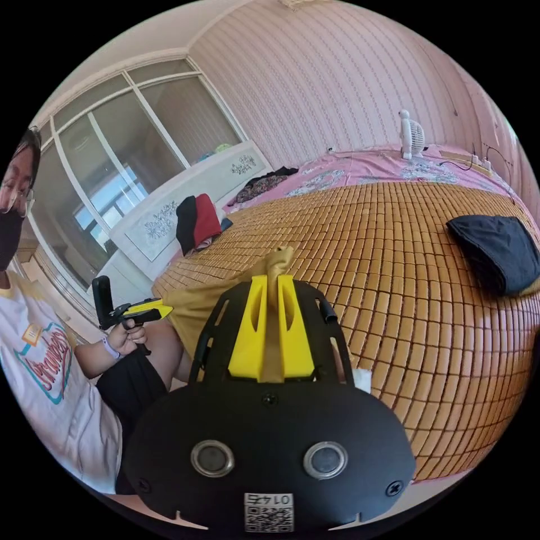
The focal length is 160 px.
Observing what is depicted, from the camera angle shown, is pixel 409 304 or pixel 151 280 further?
pixel 151 280

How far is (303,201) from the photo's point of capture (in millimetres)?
672

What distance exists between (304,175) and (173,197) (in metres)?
1.084

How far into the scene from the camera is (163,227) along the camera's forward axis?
106.8cm

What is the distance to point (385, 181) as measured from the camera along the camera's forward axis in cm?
47.4

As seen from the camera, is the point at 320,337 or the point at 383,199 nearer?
the point at 320,337

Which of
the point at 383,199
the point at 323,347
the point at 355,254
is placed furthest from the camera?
the point at 383,199

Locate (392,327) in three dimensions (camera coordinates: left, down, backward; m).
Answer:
(-0.185, 0.079, -0.187)

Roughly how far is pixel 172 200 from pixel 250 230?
944 millimetres

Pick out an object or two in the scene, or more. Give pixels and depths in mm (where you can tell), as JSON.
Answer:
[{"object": "woven bamboo mat", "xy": [393, 270], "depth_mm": 246}, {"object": "yellow cloth", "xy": [274, 260]}, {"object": "folded black garment", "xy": [495, 247]}, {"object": "small white fan", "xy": [410, 135]}, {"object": "shirt", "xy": [197, 299]}]

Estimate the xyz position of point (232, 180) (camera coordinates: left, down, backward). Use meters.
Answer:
(0.397, -0.983, -1.447)

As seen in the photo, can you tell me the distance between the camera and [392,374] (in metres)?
0.146

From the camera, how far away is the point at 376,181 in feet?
1.643

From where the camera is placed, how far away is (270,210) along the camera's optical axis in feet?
2.494

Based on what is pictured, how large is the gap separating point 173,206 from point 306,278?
131.3 cm

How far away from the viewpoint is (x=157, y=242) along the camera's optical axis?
1049 mm

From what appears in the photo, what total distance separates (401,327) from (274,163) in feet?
7.122

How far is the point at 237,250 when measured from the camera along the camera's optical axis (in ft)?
2.039
